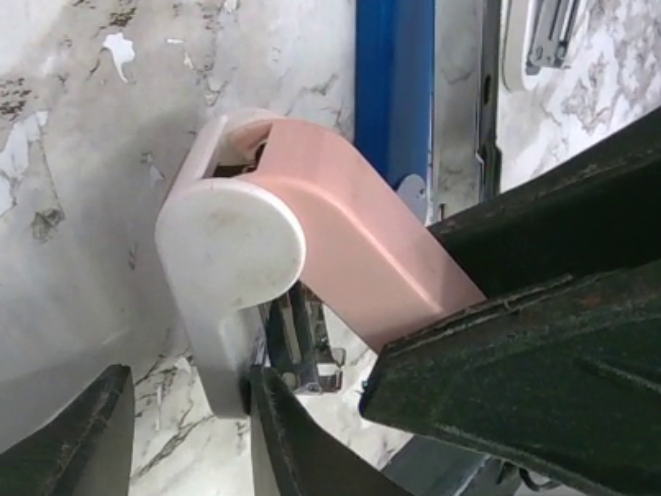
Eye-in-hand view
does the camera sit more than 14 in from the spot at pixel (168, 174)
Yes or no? No
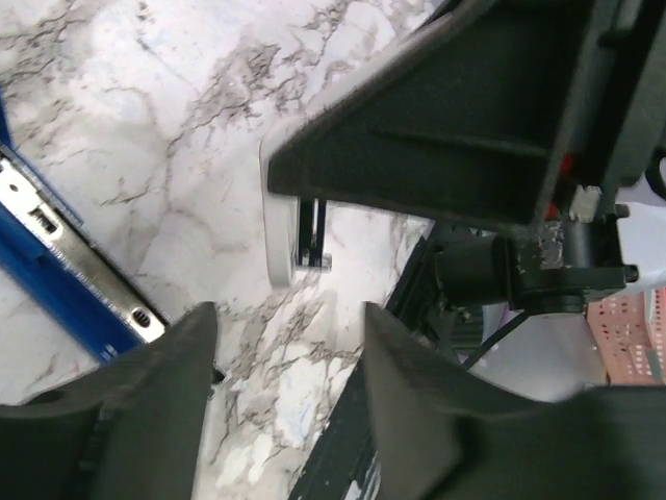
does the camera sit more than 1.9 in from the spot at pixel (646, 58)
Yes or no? Yes
